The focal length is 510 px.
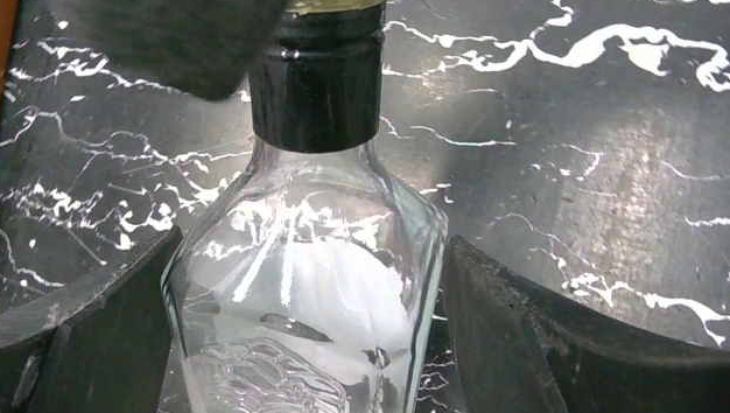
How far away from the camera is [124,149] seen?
31.2 centimetres

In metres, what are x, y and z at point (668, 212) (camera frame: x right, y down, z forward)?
(0.142, 0.003, 0.249)

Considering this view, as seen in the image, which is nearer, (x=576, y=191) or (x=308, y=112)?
(x=308, y=112)

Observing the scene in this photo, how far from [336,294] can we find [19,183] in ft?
1.070

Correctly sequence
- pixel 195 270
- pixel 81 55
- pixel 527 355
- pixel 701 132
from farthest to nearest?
pixel 81 55 → pixel 701 132 → pixel 195 270 → pixel 527 355

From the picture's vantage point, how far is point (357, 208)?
0.355 feet

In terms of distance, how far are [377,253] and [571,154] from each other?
0.609 ft

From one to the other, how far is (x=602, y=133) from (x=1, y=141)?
1.260ft

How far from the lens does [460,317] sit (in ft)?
0.417

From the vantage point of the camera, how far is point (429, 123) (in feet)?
0.903

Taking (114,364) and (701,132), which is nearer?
(114,364)

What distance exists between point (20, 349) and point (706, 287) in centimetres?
26.9

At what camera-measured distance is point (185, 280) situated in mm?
113

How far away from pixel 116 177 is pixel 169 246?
0.706ft

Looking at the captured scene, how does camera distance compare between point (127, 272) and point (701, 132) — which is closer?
point (127, 272)

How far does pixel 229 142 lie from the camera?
0.977 feet

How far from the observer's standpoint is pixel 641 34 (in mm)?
259

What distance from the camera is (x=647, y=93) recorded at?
255 millimetres

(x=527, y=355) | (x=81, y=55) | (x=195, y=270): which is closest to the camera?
(x=527, y=355)

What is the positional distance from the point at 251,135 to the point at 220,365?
0.666 feet

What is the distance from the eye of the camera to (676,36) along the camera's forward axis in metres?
0.255

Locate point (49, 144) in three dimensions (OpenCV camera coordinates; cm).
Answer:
(-21.7, -4.3, 32.5)

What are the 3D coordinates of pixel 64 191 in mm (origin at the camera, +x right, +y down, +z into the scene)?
(-201, -9, 319)
